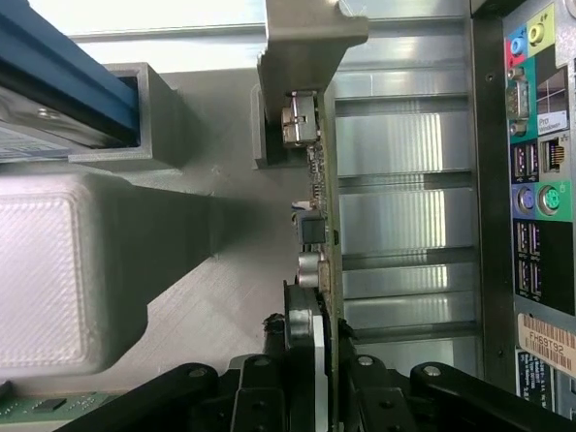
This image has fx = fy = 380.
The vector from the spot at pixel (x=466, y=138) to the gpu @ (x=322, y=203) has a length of 4.4in.
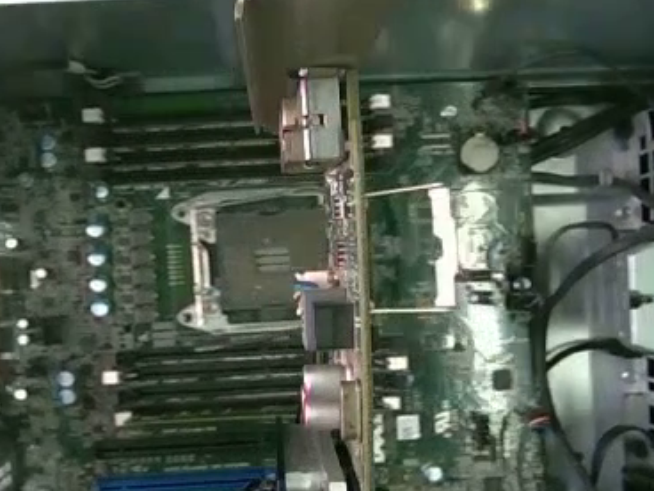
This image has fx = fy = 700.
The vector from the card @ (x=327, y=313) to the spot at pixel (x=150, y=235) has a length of 10.0in.
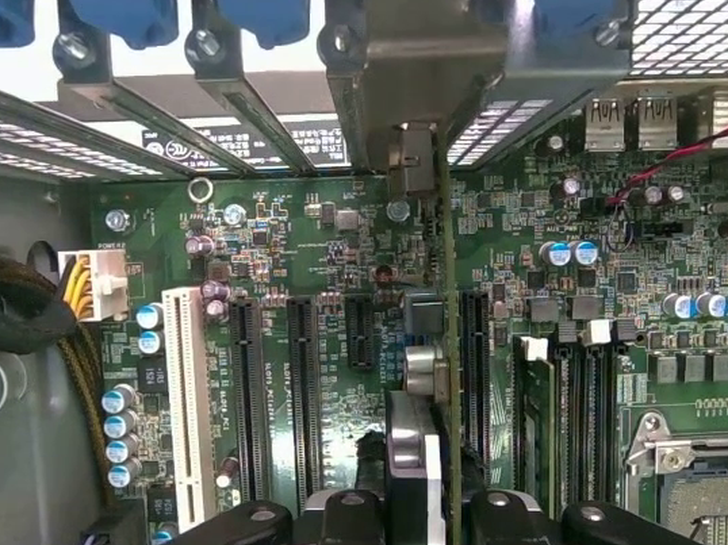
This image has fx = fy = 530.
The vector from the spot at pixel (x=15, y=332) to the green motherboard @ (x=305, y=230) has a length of 3.6in.
